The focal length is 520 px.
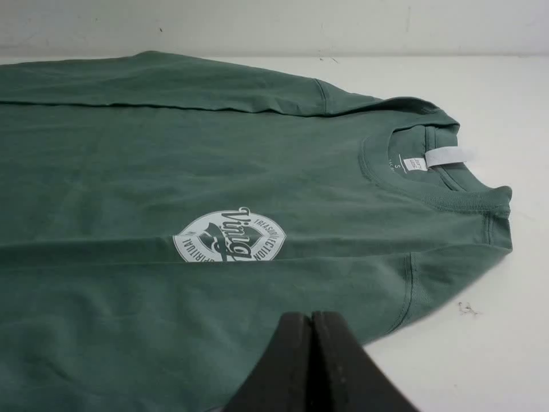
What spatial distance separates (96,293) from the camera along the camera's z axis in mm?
320

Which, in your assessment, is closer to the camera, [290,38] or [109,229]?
[109,229]

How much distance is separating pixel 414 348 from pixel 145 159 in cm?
27.9

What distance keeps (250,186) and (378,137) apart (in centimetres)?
13.5

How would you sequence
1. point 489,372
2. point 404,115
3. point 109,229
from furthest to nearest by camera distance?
point 404,115 → point 109,229 → point 489,372

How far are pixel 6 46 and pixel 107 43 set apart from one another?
0.417ft

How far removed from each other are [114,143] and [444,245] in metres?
0.29

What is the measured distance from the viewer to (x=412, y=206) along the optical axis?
37.0 cm

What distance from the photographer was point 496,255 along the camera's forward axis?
1.029ft

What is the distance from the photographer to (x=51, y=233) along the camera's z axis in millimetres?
357

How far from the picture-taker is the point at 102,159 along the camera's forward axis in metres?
0.44

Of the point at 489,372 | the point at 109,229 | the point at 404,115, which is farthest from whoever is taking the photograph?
the point at 404,115

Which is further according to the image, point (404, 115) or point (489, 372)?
point (404, 115)

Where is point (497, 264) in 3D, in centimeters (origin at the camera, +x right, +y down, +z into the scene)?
(13.4, 3.5, 30.7)

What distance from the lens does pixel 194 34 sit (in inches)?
25.22

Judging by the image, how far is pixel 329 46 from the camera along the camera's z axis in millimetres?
636

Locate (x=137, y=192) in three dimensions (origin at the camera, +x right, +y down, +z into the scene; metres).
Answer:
(-0.103, -0.010, 0.397)

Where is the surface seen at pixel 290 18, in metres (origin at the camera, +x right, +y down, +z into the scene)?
(0.019, -0.222, 0.618)

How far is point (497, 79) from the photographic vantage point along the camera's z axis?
55.5 centimetres

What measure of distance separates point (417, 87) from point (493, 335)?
1.147ft

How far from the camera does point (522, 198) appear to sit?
1.181 ft

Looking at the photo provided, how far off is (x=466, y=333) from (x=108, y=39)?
56.2cm

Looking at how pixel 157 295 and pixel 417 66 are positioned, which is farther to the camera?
pixel 417 66
